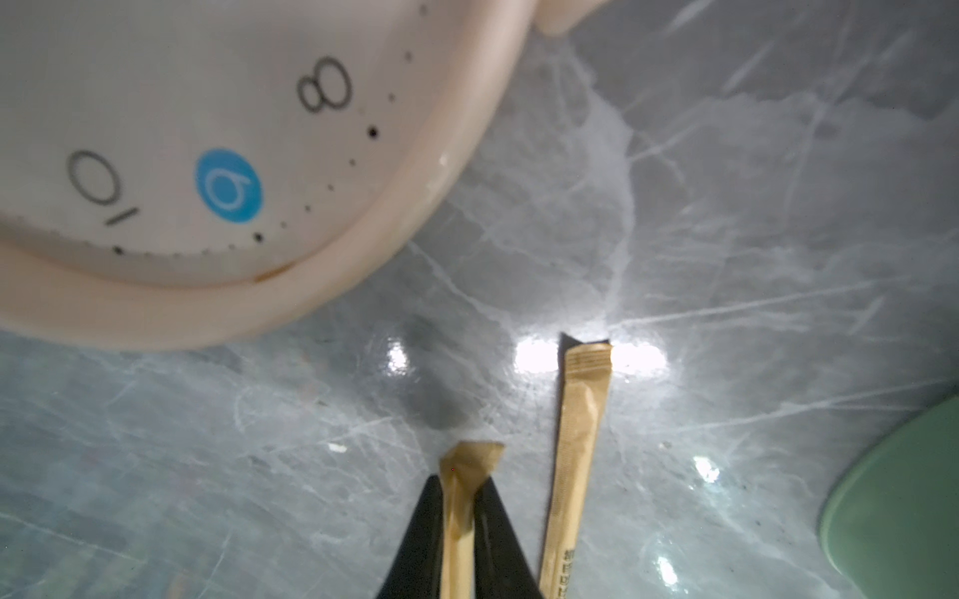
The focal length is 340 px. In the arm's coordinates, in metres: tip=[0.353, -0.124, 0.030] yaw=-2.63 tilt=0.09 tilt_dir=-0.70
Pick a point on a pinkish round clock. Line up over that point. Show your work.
Pinkish round clock: pixel (207, 156)
Going straight down, the gripper lands at: (465, 445)
Error right in the image: about -0.039 m
Error up in the image: about 0.082 m
Image right, in the arm's axes = (cos(yaw), sin(yaw)) = (cos(-2.63), sin(-2.63)) = (-0.872, -0.490)
Image up, in the arm's axes = (-sin(yaw), cos(yaw)) = (0.490, -0.872)
Move = error right * image right + error up * image up = -0.039 * (-0.872, -0.490) + 0.082 * (0.490, -0.872) = (0.074, -0.052) m
Target = tip + move = (0.353, -0.124) + (0.074, -0.052) = (0.427, -0.176) m
Length of the move = sqrt(0.074^2 + (-0.052)^2) = 0.090 m
Lined up already (within 0.02 m)? 0.090 >= 0.02, so no
